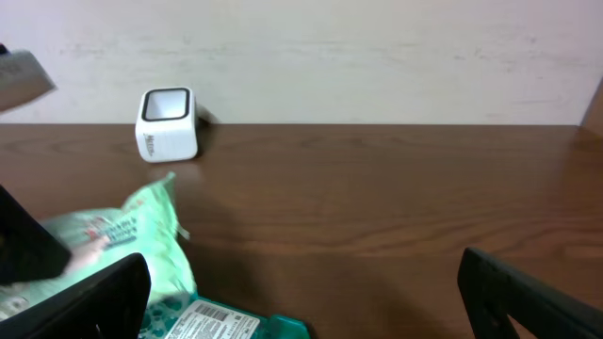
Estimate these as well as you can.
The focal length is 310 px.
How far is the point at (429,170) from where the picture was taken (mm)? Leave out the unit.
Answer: 453
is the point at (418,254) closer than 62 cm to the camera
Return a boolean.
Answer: true
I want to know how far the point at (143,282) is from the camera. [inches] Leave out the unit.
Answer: 3.6
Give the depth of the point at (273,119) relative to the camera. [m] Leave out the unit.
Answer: 0.605
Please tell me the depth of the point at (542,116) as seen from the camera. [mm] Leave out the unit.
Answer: 598
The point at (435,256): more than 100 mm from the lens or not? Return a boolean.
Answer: true
